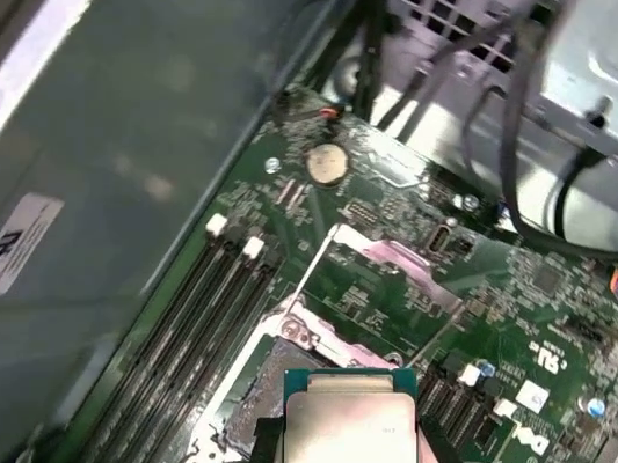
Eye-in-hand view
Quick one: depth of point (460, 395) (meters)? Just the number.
0.213

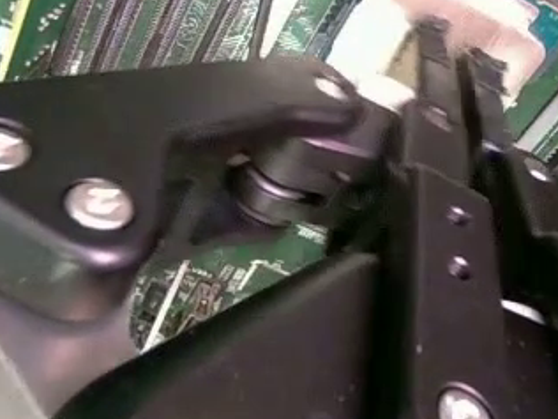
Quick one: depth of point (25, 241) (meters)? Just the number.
0.068

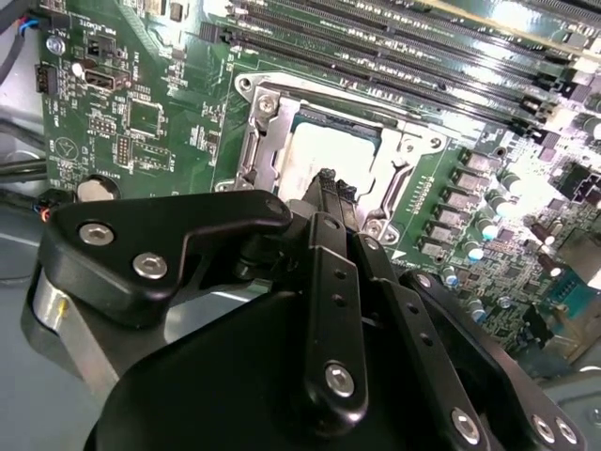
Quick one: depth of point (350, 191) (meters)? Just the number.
0.158

